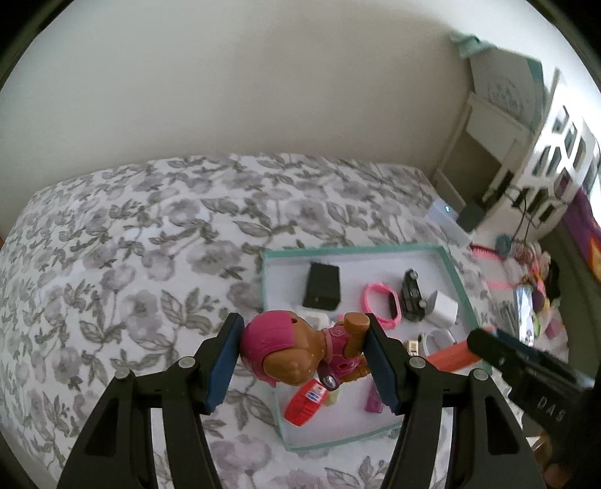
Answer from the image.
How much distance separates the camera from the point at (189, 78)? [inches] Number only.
13.2
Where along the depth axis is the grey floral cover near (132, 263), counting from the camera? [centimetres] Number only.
28.0
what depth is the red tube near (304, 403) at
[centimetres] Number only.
18.9
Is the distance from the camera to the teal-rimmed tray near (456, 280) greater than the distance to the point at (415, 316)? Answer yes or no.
Yes
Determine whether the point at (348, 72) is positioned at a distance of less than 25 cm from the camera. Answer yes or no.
No
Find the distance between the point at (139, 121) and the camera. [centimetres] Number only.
37.6
